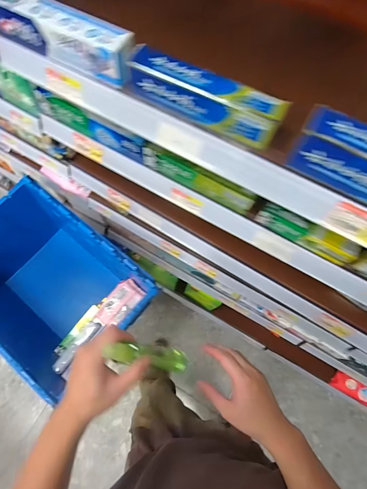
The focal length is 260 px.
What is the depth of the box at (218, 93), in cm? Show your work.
Edge pixels: (129, 64), (280, 124)
Actual size ≈ 19.0 cm
Size in the image = √((280 − 129)² + (124 − 64)²) = 162 px
Distance from the camera = focal length × actual size ÷ size in the image = 260 × 19.0 ÷ 162 = 30.5 cm
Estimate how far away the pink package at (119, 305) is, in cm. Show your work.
Edge pixels: (135, 282), (95, 322)
Actual size ≈ 18.6 cm
Size in the image = √((135 − 95)² + (322 − 282)²) = 57 px
Distance from the camera = focal length × actual size ÷ size in the image = 260 × 18.6 ÷ 57 = 84.8 cm
